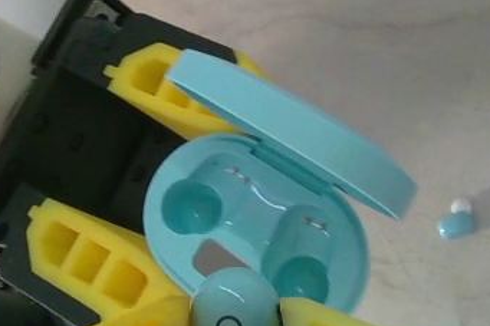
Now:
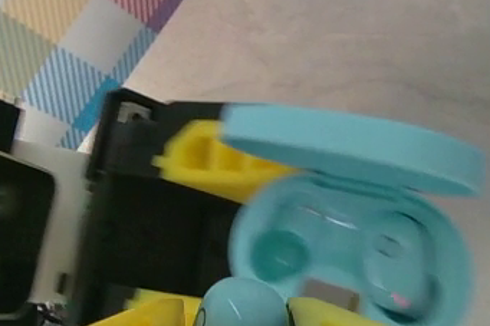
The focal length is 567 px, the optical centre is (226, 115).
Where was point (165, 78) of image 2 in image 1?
hidden
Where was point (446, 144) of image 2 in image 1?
moved
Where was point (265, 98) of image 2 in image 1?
hidden
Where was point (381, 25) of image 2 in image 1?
out of view
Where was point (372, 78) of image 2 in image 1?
[291, 16]
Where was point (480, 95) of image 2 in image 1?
[388, 20]
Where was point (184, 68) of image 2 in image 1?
hidden
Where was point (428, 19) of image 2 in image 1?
out of view
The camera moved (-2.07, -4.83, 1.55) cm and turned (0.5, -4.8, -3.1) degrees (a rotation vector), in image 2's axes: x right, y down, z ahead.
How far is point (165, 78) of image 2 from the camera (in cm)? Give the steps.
Same point in image 1: hidden, so can't triangulate
Estimated depth ≈ 67.5 cm
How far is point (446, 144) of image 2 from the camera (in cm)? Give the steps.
Same point in image 1: it moved, so can't triangulate
Estimated depth ≈ 10.5 cm
